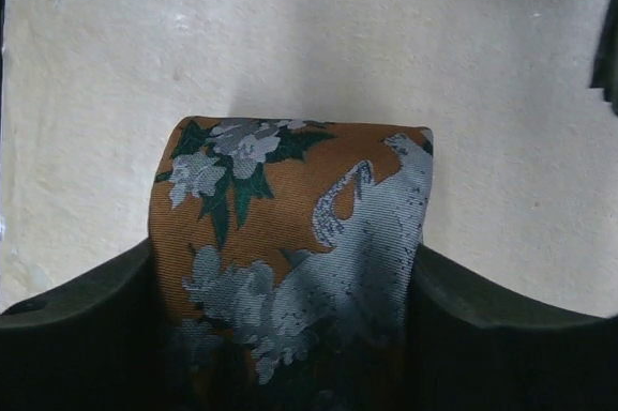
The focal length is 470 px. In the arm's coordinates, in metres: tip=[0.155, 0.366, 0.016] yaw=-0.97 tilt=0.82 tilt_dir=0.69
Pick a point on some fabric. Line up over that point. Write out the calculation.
Fabric: at (290, 198)
Going straight down, the gripper lands at: (279, 218)
Gap right in the image: about 0.007 m
Gap up in the image: about 0.014 m
Image right, in the arm's axes = (cos(yaw), sin(yaw)) = (cos(-0.97), sin(-0.97)) = (0.565, -0.825)
Image up, in the arm's axes = (-sin(yaw), cos(yaw)) = (0.825, 0.565)
Move = gap right * image right + gap up * image up = 0.007 * (0.565, -0.825) + 0.014 * (0.825, 0.565) = (0.016, 0.002) m
Goal = tip + move = (0.155, 0.366) + (0.016, 0.002) = (0.171, 0.368) m
Distance to move = sqrt(0.016^2 + 0.002^2) = 0.016 m
Lined up before moving (within 0.02 m)? 0.016 < 0.02, so yes
